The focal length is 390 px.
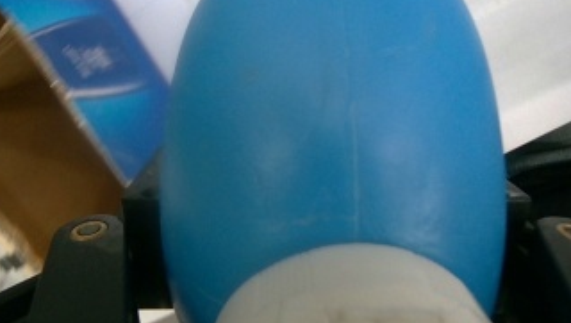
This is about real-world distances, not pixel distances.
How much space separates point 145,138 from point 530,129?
13.90 inches

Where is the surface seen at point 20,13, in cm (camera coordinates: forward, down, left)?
(20.5, -8.4, 15.0)

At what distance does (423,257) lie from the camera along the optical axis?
0.217 feet

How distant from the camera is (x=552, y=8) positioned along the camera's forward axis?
1.119 ft

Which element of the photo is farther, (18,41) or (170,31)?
(170,31)

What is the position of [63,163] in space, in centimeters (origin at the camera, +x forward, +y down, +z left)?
(31.4, 0.2, 18.7)

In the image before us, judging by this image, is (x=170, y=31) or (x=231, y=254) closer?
(x=231, y=254)

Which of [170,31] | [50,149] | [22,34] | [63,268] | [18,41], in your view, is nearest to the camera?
[63,268]

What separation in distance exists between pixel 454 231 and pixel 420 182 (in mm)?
11

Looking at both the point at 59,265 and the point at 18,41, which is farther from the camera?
the point at 18,41

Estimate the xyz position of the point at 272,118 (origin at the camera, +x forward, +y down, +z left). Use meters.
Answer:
(0.067, -0.007, 0.002)

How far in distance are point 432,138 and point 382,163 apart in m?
0.011

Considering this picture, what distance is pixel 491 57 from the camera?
35.6 centimetres

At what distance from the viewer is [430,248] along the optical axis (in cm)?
6.7

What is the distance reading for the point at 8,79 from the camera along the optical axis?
0.893 feet

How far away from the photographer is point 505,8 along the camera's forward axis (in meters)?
0.341

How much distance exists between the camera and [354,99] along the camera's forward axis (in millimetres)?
66

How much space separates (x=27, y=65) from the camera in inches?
10.83

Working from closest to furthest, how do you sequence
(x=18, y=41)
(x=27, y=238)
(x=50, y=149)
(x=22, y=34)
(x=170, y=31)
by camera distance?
(x=22, y=34) → (x=18, y=41) → (x=27, y=238) → (x=50, y=149) → (x=170, y=31)

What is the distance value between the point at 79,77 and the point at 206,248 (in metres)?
0.206

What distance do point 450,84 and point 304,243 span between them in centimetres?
3.9

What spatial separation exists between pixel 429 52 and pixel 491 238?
0.037 m

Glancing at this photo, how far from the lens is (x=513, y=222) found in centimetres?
8.4
